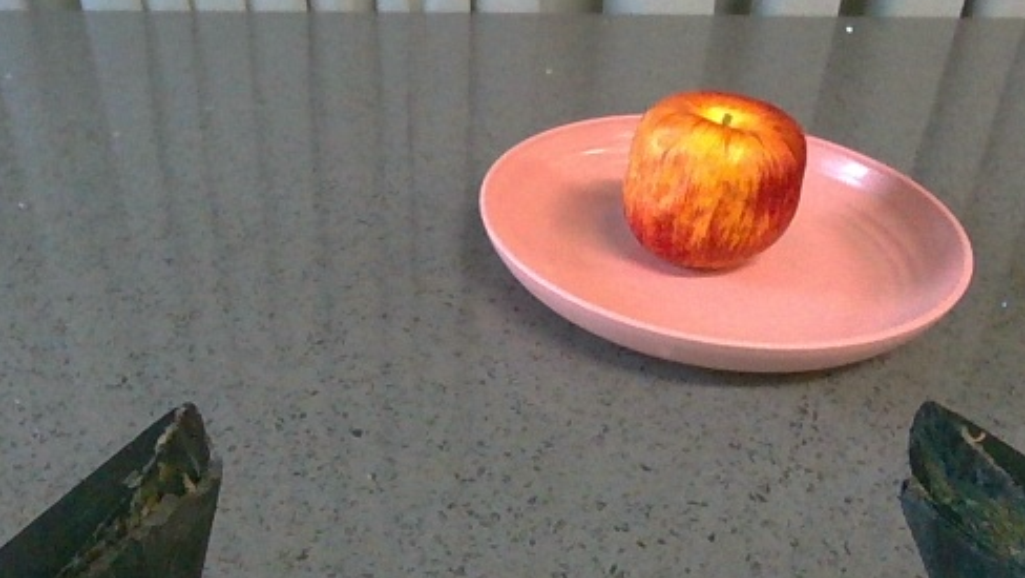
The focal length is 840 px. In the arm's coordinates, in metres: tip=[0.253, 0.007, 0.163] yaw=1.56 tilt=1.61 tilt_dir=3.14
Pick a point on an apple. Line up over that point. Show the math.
Apple: pixel (715, 179)
Where the gripper would land: below the image
Offset right in the image ≈ 0.083 m
Offset up in the image ≈ 0.201 m
Image right, in the arm's axes = (cos(yaw), sin(yaw)) = (cos(1.56), sin(1.56)) = (0.011, 1.000)
Image up, in the arm's axes = (-sin(yaw), cos(yaw)) = (-1.000, 0.011)
Move = offset right × image right + offset up × image up = 0.083 × (0.011, 1.000) + 0.201 × (-1.000, 0.011) = (-0.200, 0.085) m
New position = tip + move = (0.253, 0.007) + (-0.200, 0.085) = (0.053, 0.092) m
Distance to move = √((-0.200)² + 0.085²) = 0.217 m
Already lined up (within 0.02 m)? 0.217 ≥ 0.02, so no
